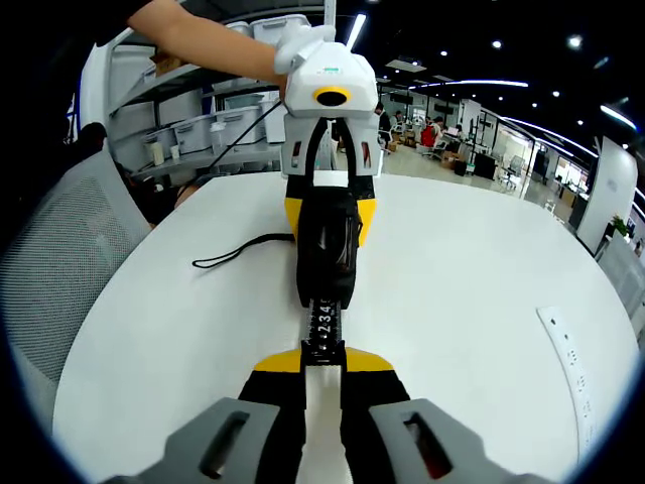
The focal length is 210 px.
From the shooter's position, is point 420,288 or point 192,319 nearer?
point 192,319

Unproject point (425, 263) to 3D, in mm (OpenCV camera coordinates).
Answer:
(117, 16, 232)

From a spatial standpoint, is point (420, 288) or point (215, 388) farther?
point (420, 288)

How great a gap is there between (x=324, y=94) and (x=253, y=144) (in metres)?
1.17

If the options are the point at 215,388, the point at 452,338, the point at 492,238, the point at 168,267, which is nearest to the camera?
the point at 215,388

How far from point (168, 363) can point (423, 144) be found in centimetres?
535.6

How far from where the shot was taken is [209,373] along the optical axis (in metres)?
0.12

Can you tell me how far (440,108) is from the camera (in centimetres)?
444.3

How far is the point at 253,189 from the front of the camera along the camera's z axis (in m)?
0.41

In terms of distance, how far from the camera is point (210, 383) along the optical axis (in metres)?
0.12

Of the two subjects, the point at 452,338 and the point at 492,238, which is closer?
the point at 452,338

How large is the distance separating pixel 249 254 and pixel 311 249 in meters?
0.12

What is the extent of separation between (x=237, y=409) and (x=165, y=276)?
0.22m

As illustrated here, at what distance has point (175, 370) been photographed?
0.12 m

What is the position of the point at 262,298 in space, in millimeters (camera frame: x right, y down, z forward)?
(-59, 45, 186)

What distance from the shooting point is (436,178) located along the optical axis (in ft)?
9.81

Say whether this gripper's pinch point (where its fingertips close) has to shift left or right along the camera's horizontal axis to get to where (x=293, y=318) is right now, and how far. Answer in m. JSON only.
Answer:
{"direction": "left", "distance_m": 0.032}

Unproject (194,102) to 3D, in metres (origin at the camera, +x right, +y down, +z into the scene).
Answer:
(-1.489, -1.659, 1.606)

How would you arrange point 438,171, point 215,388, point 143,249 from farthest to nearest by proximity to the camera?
point 438,171 → point 143,249 → point 215,388

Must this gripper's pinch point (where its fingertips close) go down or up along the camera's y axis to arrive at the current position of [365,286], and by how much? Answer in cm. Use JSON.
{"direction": "up", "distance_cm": 2.6}

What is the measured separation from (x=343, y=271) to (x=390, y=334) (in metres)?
0.07

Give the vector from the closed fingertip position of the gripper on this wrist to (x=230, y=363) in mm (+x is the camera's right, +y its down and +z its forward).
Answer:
(-77, 24, 7)

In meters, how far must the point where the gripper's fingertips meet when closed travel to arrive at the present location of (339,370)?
0.03

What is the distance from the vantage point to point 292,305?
18.3 cm

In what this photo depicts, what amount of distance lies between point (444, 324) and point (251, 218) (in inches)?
11.36

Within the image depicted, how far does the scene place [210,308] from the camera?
0.17 metres

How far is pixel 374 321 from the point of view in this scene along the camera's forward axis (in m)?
0.17
